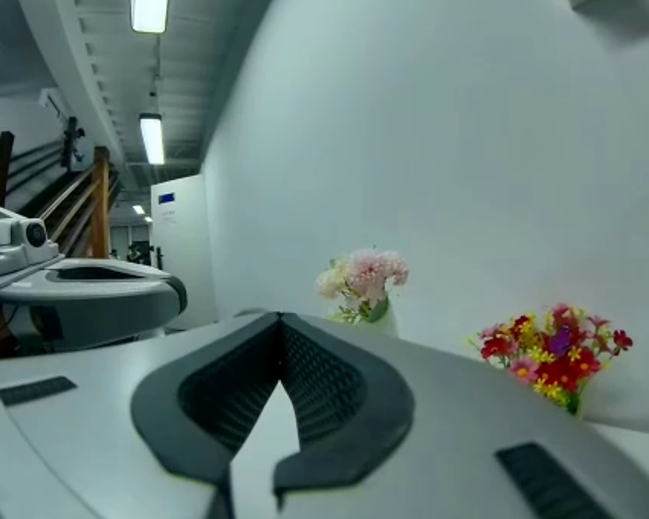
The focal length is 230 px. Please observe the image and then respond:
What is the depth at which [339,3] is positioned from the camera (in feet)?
1.296

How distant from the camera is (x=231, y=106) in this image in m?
1.301

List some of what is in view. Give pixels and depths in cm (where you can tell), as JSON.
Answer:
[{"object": "small pot", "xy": [553, 353]}, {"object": "white vase", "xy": [382, 319], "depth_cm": 37.7}]

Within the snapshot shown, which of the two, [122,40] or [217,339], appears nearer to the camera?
[217,339]

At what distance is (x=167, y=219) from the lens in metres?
2.619

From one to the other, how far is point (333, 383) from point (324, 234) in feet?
1.986

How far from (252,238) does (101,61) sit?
1.945m

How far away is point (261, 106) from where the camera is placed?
0.896m

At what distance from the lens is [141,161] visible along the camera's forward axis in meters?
2.618

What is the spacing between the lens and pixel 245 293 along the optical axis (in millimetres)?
1510

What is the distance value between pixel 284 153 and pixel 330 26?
1.514 ft

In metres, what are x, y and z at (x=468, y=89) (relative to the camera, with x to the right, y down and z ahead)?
(0.240, -0.252, 0.278)

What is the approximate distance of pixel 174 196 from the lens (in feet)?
8.468

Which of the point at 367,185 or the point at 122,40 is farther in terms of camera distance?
the point at 122,40

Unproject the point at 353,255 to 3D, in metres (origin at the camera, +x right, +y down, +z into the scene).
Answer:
(0.043, -0.005, 0.346)

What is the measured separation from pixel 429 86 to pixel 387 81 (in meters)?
0.106

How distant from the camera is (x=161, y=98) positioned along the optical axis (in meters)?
1.549

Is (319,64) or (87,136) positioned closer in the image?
(319,64)
